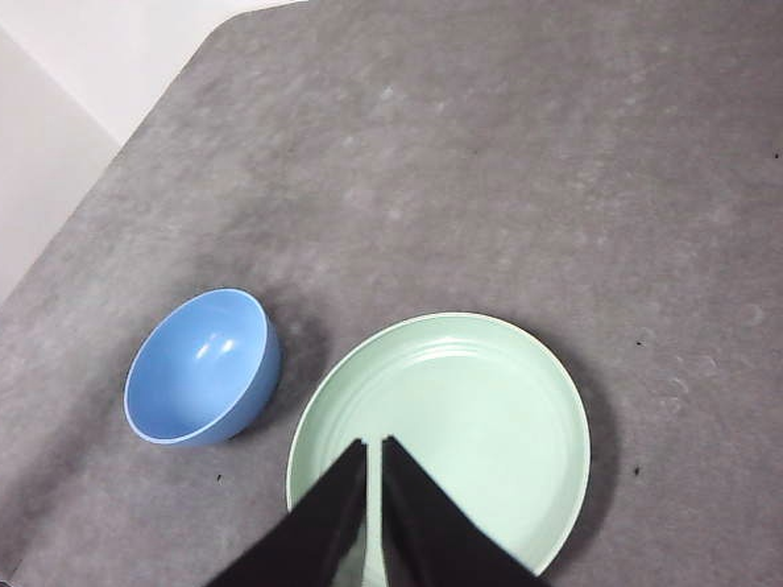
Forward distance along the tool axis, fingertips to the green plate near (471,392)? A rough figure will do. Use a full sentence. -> To be level with the green plate near (471,392), the gripper must still advance 10 in.
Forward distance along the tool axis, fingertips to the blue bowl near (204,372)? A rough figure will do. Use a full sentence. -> To be level with the blue bowl near (204,372), the gripper must still advance 14 in.
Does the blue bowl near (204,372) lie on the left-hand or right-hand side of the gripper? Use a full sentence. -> Measured against the claw, the blue bowl near (204,372) lies left.
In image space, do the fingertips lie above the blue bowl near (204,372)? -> No.
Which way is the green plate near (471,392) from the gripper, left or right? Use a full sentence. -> Aligning the TCP with the green plate near (471,392) requires a shift to the right.
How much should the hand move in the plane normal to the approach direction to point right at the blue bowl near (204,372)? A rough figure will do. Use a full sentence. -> The sideways and vertical offset from the gripper's axis to the blue bowl near (204,372) is 6 in to the left and 6 in down.
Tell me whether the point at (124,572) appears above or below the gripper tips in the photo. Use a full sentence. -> In the photo, the point at (124,572) is below the gripper tips.
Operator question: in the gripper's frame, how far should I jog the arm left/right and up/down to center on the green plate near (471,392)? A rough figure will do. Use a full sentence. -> The alignment correction needed for the green plate near (471,392) in the tool frame is 3 in to the right and 5 in down.
